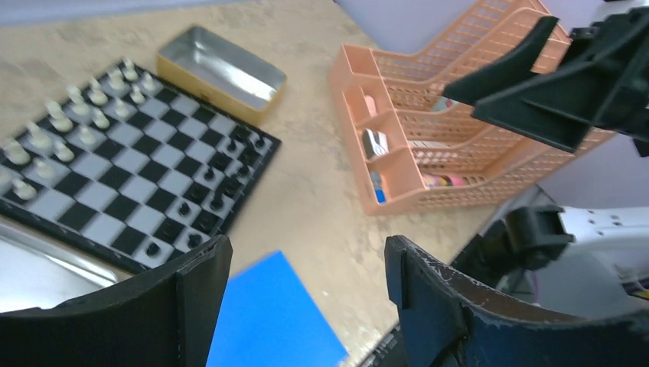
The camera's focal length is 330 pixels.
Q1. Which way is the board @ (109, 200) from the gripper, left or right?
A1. Left.

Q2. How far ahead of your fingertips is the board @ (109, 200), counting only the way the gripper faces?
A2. 177 millimeters.

